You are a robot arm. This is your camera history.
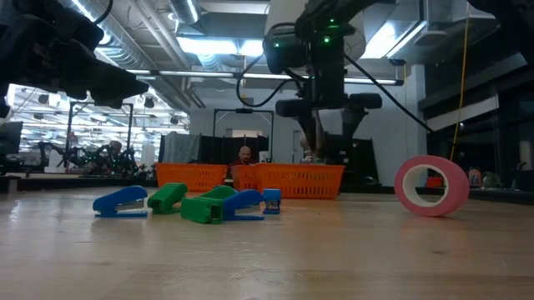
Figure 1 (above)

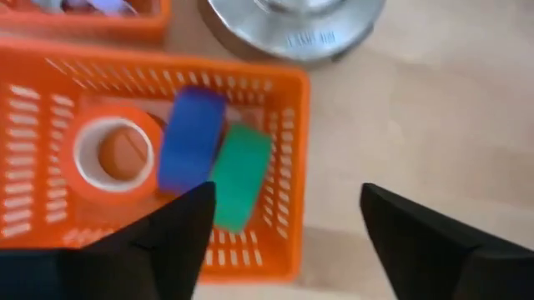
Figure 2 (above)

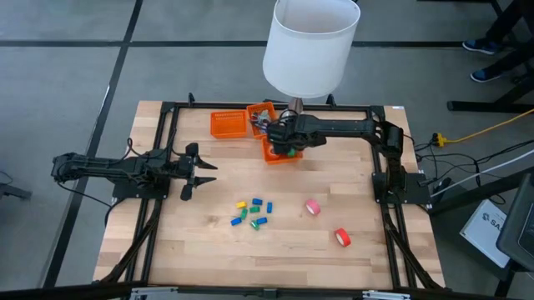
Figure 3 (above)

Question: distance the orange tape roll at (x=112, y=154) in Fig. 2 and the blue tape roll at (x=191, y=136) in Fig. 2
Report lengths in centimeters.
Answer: 8.5

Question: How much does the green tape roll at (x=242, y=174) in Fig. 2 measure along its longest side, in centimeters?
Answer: 5.4

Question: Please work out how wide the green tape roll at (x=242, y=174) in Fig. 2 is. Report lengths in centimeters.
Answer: 2.5

